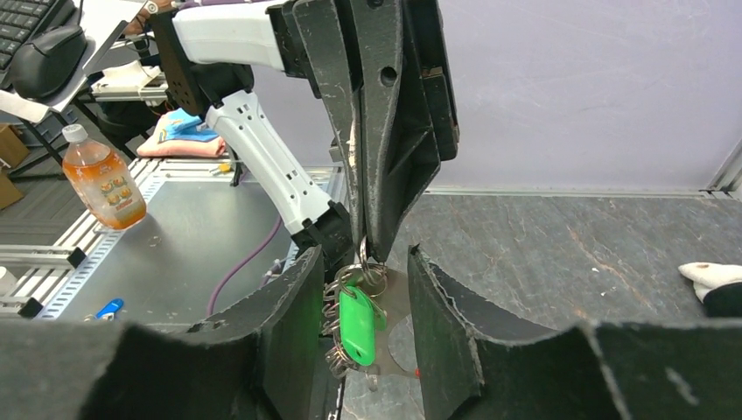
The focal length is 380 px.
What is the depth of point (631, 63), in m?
0.638
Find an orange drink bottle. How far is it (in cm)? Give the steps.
Pixel: (101, 184)
Opposite edges: (69, 125), (129, 226)
Size in pixels = √((129 - 69)² + (226 - 125)²) = 117 px
Physical size ≈ 20.0 cm
Distance = focal length · physical size / size in pixels = 380 · 20.0 / 117 = 65.0 cm
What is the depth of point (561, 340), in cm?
3.7
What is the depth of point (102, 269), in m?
0.659
